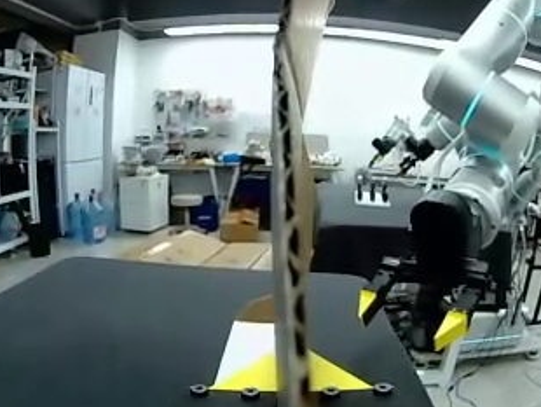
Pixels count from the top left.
Distance (the spot at pixel [252, 245], the spot at pixel [177, 16]) (feet) = 13
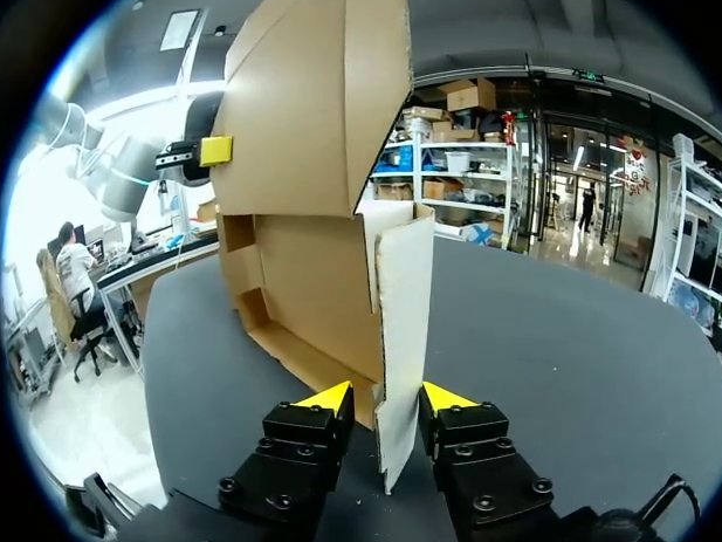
Distance (the spot at pixel [529, 167], the spot at pixel [430, 150]) (feet) = 4
